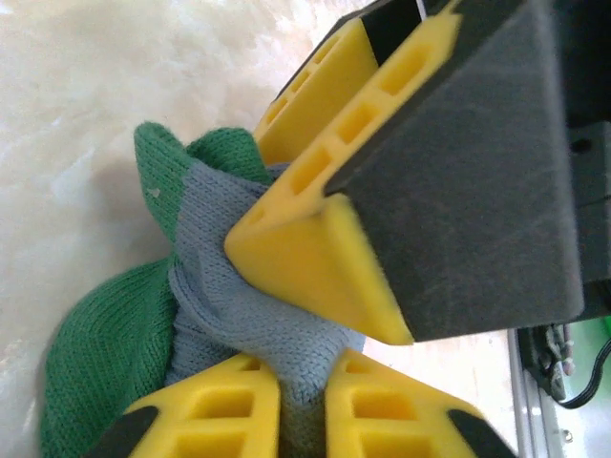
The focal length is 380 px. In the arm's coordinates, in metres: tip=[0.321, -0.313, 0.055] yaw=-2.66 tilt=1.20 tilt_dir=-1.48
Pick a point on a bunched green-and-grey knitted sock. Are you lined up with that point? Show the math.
Bunched green-and-grey knitted sock: at (219, 305)
Spot straight below the gripper: (302, 369)
Error right in the picture ~ -0.025 m
Error up in the picture ~ 0.010 m
Picture right, in the arm's axes = (cos(yaw), sin(yaw)) = (cos(-2.66), sin(-2.66)) = (-0.886, -0.463)
Picture up, in the arm's axes = (-sin(yaw), cos(yaw)) = (0.463, -0.886)
Move = error right * picture right + error up * picture up = -0.025 * (-0.886, -0.463) + 0.010 * (0.463, -0.886) = (0.027, 0.003) m
Goal = tip + move = (0.321, -0.313) + (0.027, 0.003) = (0.348, -0.310) m
Length of the move = sqrt(0.027**2 + 0.003**2) = 0.027 m
Lined up (within 0.02 m)? 0.027 >= 0.02, so no
